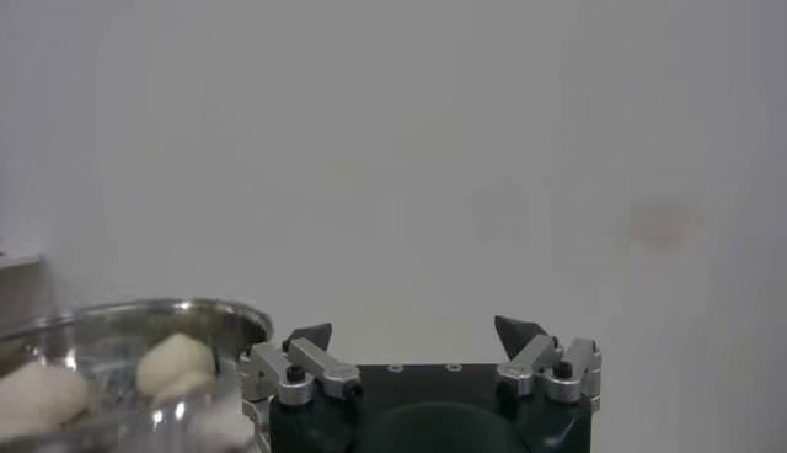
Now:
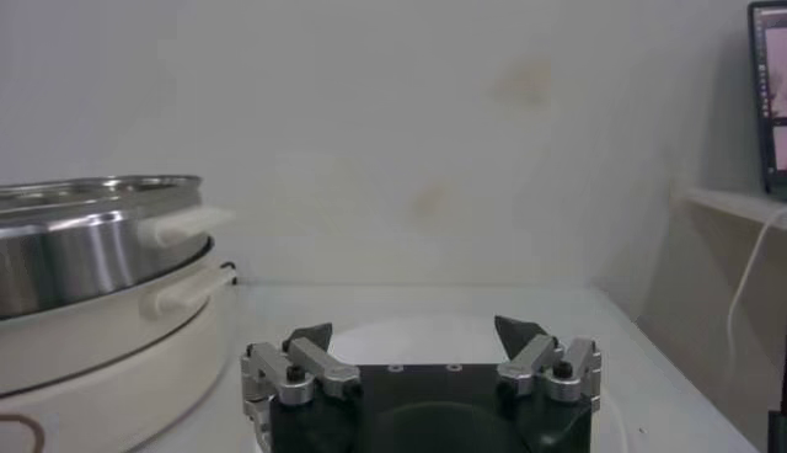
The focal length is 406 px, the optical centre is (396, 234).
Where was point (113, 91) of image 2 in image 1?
[212, 193]
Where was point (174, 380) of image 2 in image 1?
out of view
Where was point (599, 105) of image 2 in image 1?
[756, 250]
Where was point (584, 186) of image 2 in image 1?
[731, 347]
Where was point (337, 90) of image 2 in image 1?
[429, 209]
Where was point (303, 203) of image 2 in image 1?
[380, 324]
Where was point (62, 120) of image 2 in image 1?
[165, 214]
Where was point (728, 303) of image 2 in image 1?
out of view
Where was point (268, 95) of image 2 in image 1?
[356, 209]
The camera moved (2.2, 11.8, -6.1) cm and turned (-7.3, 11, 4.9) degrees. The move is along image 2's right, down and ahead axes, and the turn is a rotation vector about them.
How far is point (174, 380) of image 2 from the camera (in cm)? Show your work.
In image 1: out of view, so can't triangulate
Depth ~ 37.8 cm
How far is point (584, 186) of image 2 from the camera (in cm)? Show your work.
In image 1: (731, 347)
Lens distortion: small
Without the rotation = (731, 347) rotated by (7.3, -11, -4.9) degrees = (616, 261)
Parallax in y = 261 - 186 = 75 px
Pixels from centre = 261 - 234 = 27 px
Depth = (focal length * move down - pixels from centre * move ahead) / parallax = (406 * 11.8 - 27 * (-6.1)) / 75 = (4790.8 - (-164.7)) / 75 = 4955.5 / 75 = 66.1 cm
